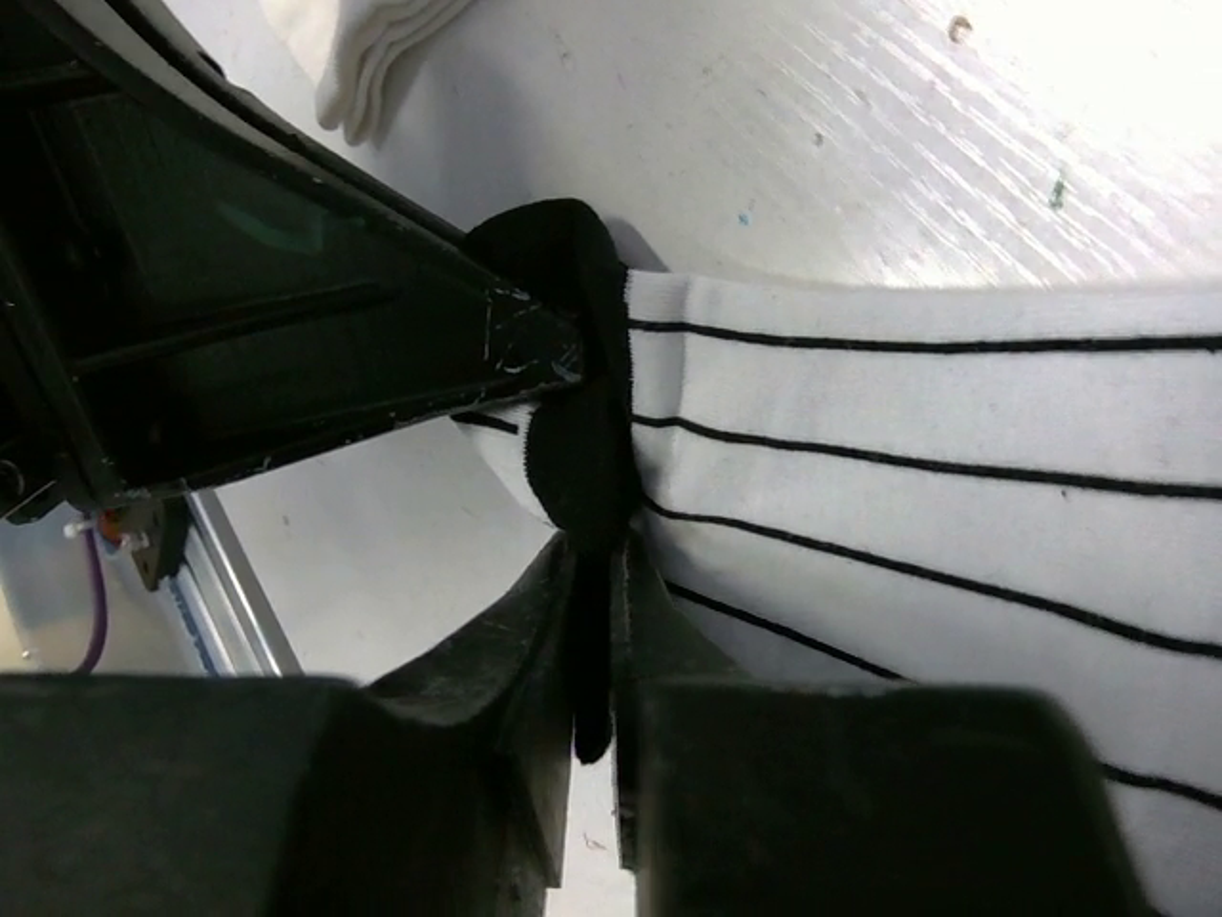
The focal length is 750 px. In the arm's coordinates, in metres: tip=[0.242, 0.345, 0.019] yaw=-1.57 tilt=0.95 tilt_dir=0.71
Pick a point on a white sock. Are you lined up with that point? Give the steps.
White sock: pixel (951, 486)
Where the gripper would land if lowered vertically: (626, 538)
Offset right in the picture ~ 0.064 m
Offset up in the picture ~ 0.023 m
Picture right, in the arm's axes = (cos(yaw), sin(yaw)) = (cos(-1.57), sin(-1.57)) = (0.001, -1.000)
Picture up, in the arm's axes = (-sin(yaw), cos(yaw)) = (1.000, 0.001)
Move = offset right * picture right + offset up * picture up = 0.064 * (0.001, -1.000) + 0.023 * (1.000, 0.001) = (0.023, -0.064) m
Target = tip + move = (0.242, 0.345) + (0.023, -0.064) = (0.265, 0.281) m
Distance to move = sqrt(0.023**2 + (-0.064)**2) = 0.068 m
Lined up (within 0.02 m)? 0.068 >= 0.02, so no
